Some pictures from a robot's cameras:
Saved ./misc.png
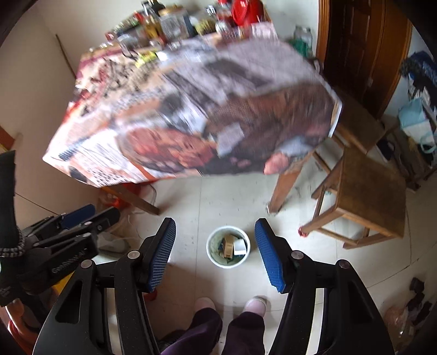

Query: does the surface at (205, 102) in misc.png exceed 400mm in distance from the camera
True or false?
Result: False
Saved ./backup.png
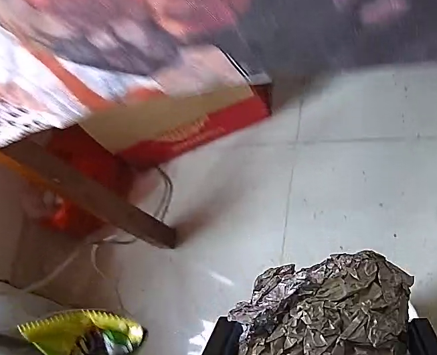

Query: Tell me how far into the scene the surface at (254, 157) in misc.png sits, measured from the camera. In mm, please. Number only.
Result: 327
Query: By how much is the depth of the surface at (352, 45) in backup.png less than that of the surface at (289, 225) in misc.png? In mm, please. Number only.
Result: 570
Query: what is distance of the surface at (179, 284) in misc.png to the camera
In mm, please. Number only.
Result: 777
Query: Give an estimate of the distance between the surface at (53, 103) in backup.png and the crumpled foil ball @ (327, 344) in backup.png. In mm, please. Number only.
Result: 338
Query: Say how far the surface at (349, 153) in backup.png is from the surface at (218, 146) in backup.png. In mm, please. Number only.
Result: 317
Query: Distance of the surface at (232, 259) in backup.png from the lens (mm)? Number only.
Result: 834
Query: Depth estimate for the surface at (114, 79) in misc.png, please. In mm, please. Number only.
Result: 406
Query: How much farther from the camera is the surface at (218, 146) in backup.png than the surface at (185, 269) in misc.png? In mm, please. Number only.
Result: 174
